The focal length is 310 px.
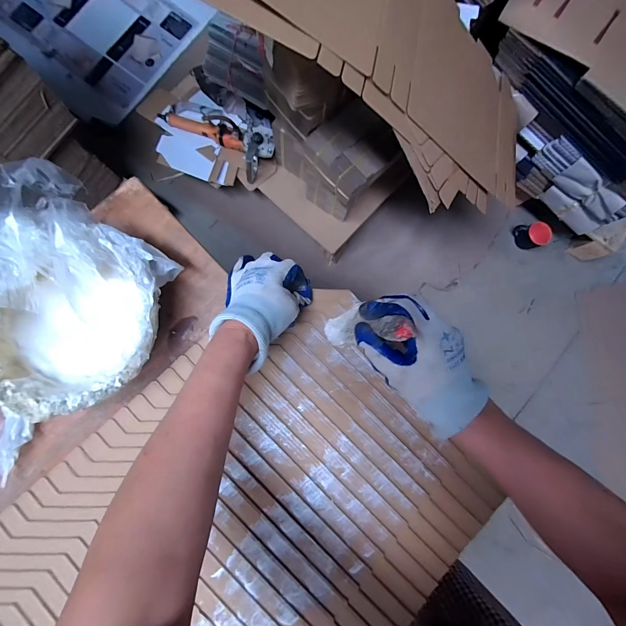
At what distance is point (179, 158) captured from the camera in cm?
100.9

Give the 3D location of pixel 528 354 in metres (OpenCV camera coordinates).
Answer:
(0.879, 0.168, 1.245)

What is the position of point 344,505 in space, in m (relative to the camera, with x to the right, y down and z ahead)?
(0.038, 0.231, 0.365)

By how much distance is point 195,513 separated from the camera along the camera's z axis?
0.703 ft

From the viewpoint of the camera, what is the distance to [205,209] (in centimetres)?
116.0

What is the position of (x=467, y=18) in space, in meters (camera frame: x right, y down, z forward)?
(0.392, -0.749, 0.777)

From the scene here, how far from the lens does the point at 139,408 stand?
1.183 feet

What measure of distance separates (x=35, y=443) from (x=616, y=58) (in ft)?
4.562

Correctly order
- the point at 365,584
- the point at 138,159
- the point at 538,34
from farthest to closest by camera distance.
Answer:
the point at 138,159
the point at 538,34
the point at 365,584

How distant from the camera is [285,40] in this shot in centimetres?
49.0

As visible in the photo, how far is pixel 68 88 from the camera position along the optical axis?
1161 mm

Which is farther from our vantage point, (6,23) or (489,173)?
(6,23)

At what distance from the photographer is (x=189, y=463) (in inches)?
8.62

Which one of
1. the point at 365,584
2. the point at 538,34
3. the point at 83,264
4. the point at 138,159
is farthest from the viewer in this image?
the point at 138,159

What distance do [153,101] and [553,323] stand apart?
171.0 cm

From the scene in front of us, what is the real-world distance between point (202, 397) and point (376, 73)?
621 millimetres

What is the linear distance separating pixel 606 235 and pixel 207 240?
1513 mm

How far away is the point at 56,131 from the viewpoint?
73.8 cm

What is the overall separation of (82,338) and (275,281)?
0.277m

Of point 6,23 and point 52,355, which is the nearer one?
point 52,355

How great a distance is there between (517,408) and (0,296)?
5.006 ft

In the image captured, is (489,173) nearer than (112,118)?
Yes

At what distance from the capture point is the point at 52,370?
0.357 m
